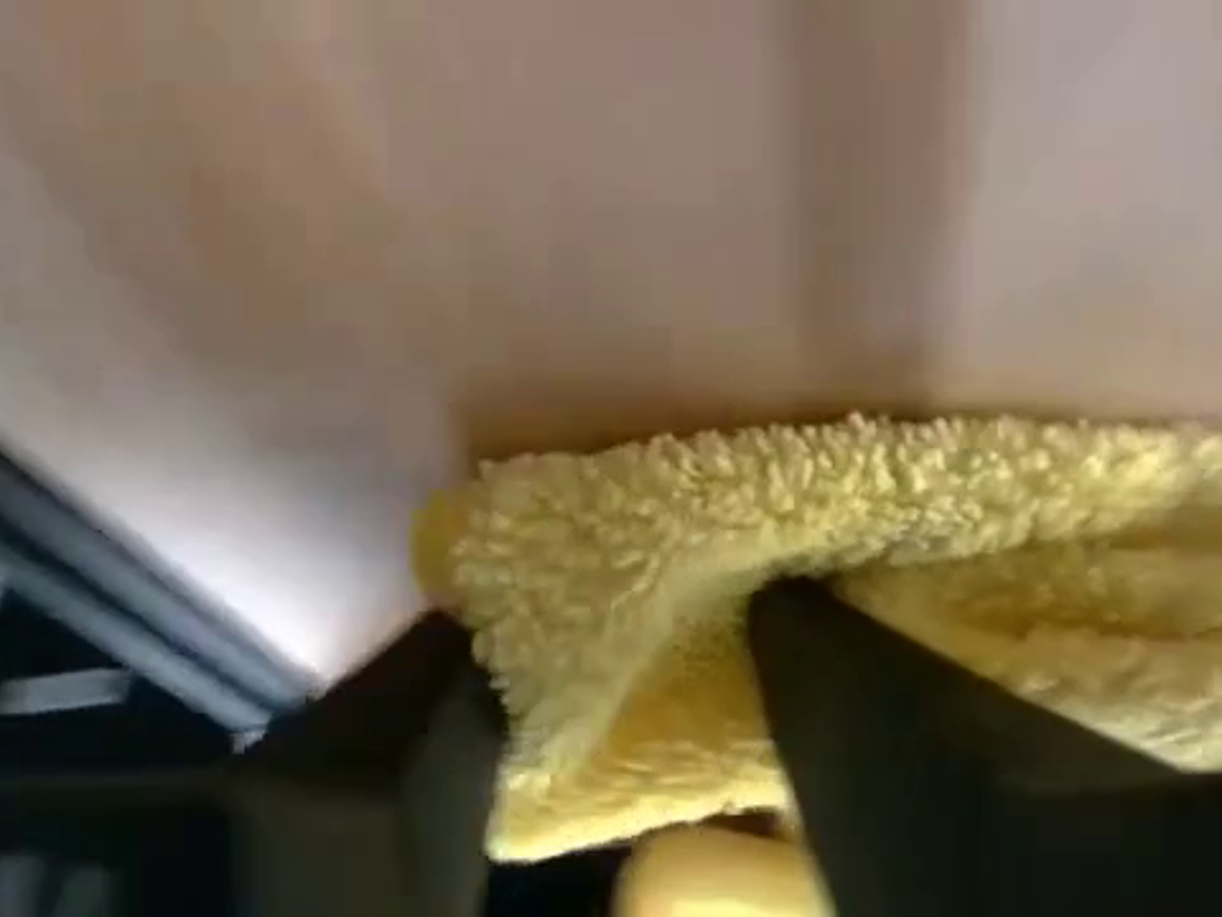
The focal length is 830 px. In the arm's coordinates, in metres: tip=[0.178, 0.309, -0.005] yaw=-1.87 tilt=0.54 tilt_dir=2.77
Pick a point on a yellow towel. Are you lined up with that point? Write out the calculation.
Yellow towel: pixel (589, 574)
Where the gripper would land: (649, 605)
Error right in the image ~ -0.009 m
Error up in the image ~ 0.021 m
Image right, in the arm's axes = (cos(yaw), sin(yaw)) = (cos(-1.87), sin(-1.87)) = (-0.295, -0.956)
Image up, in the arm's axes = (-sin(yaw), cos(yaw)) = (0.956, -0.295)
Move = error right * image right + error up * image up = -0.009 * (-0.295, -0.956) + 0.021 * (0.956, -0.295) = (0.023, 0.002) m
Target = tip + move = (0.178, 0.309) + (0.023, 0.002) = (0.201, 0.311) m
Length of the move = sqrt(0.023**2 + 0.002**2) = 0.023 m
Lined up (within 0.02 m)? 0.023 >= 0.02, so no
